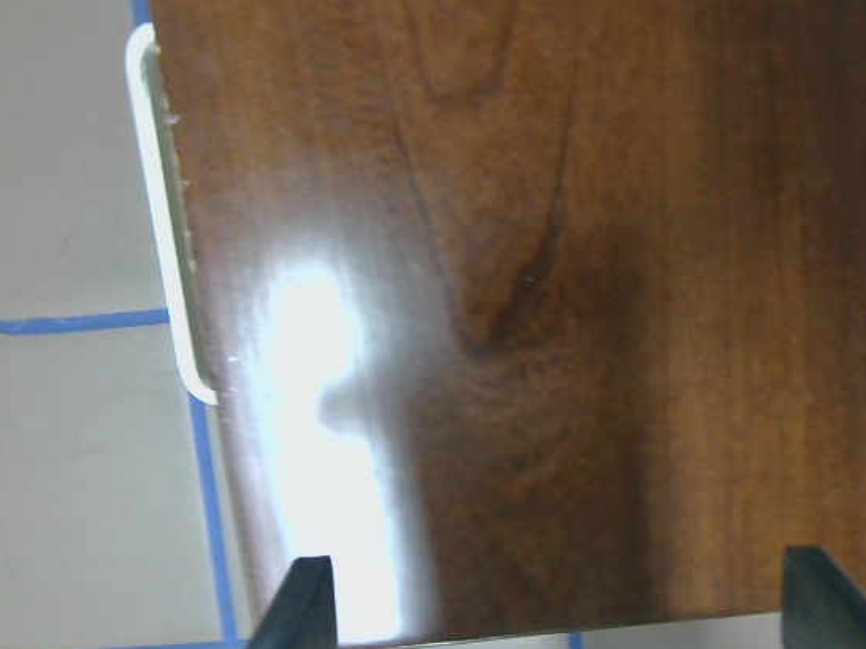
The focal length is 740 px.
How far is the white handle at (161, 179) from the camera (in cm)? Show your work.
Physical size ≈ 17.7 cm
Edge pixels: (136, 29), (199, 399)
Size in the image = √((199 − 136)² + (399 − 29)²) = 375 px
Depth = focal length × physical size ÷ size in the image = 740 × 17.7 ÷ 375 = 34.9 cm
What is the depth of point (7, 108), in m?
0.466
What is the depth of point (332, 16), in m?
0.256
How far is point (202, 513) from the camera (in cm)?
50.4
